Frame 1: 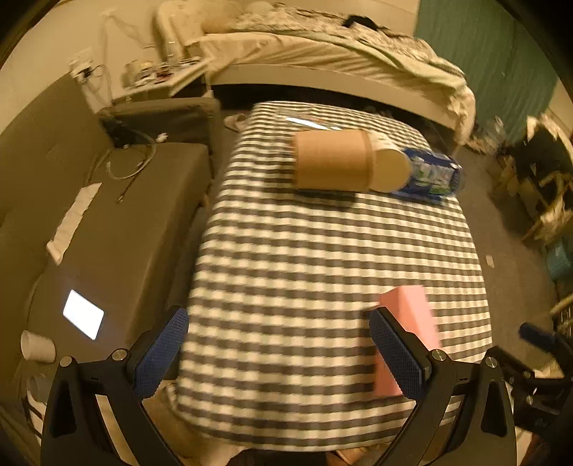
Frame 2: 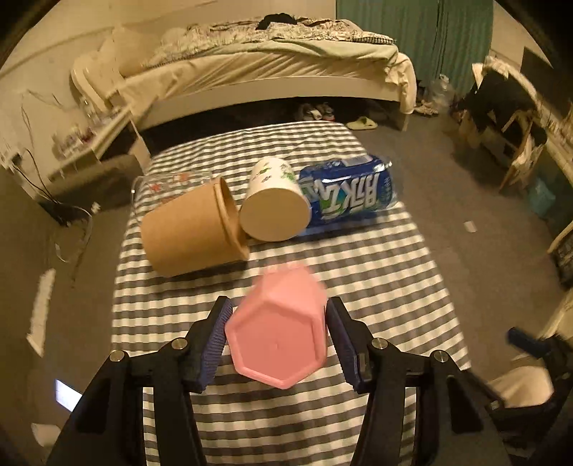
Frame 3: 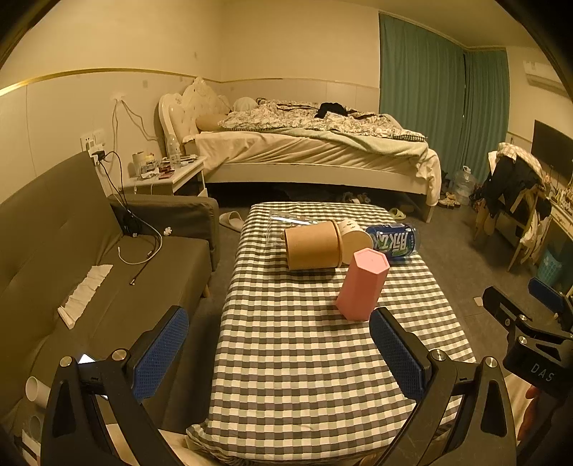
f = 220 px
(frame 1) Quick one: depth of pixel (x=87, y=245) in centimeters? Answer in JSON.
{"result_cm": 46.2}
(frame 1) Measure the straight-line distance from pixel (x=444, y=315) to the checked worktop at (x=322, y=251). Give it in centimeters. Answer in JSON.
{"result_cm": 17.7}
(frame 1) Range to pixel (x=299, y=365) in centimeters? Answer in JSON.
{"result_cm": 18.2}
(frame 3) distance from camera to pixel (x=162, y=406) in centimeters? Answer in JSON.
{"result_cm": 43.2}
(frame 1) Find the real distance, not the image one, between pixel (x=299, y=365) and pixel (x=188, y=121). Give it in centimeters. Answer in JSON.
{"result_cm": 76.6}
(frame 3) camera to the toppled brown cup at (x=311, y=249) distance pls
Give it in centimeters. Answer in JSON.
{"result_cm": 35.1}
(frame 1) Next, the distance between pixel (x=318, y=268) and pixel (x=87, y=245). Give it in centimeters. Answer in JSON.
{"result_cm": 63.6}
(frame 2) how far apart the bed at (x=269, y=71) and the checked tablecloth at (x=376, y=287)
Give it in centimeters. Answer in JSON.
{"result_cm": 125.5}
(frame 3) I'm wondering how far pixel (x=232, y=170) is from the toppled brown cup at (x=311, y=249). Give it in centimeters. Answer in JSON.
{"result_cm": 129.5}
